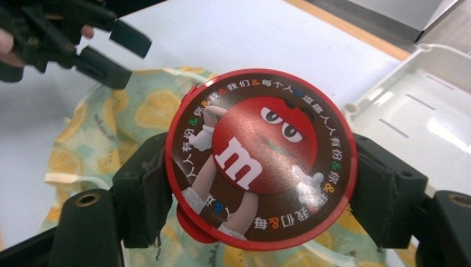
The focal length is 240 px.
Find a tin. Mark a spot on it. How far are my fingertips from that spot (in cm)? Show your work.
Where the fingertips would meet: at (254, 147), depth ≈ 11.2 cm
Tin: at (259, 159), depth ≈ 7.8 cm
Forward = object depth - fingertip depth = 7.8 - 11.2 = -3.4 cm
Right of the fingertips ≈ -0.1 cm
Down from the fingertips ≈ 0.2 cm
Total distance = sqrt(forward^2 + right^2 + down^2) = sqrt((-3.4)^2 + (-0.1)^2 + 0.2^2) = 3.4 cm
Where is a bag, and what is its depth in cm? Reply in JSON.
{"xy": [104, 128], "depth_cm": 21.5}
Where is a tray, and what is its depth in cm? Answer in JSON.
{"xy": [422, 111], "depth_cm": 28.9}
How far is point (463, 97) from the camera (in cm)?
30.2
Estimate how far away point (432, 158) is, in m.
0.253
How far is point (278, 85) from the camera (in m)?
0.089
